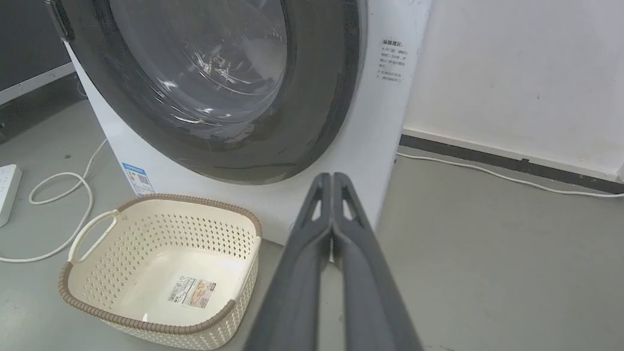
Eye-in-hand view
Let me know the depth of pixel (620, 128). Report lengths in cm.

About 72.6 centimeters.

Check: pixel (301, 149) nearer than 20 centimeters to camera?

No.

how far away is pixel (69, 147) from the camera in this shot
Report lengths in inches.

About 39.1 inches.

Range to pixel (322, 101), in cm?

About 33.7 centimeters.

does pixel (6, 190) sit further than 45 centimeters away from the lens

Yes.

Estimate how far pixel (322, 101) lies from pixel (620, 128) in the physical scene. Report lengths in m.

About 0.919 meters.

